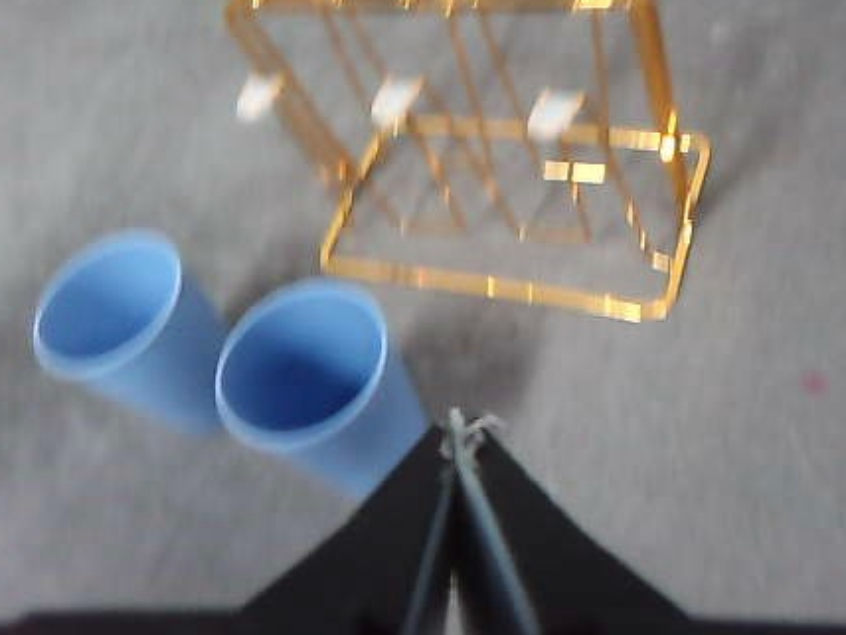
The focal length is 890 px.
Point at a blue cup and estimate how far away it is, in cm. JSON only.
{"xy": [317, 392], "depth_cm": 47.1}
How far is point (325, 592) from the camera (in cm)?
8.3
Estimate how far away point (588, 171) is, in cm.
54.7
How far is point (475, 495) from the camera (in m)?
0.105
